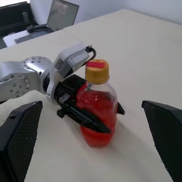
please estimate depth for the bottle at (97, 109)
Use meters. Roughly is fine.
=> approximately 0.21 m
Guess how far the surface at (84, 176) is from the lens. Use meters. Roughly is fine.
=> approximately 0.24 m
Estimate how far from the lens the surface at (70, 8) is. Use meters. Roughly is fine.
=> approximately 0.90 m
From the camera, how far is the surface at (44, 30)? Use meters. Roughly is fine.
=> approximately 1.05 m
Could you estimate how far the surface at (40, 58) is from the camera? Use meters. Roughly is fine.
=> approximately 0.28 m
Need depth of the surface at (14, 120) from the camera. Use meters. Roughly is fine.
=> approximately 0.07 m
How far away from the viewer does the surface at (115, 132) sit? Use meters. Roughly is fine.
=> approximately 0.30 m
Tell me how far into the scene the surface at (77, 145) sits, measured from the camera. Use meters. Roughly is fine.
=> approximately 0.28 m
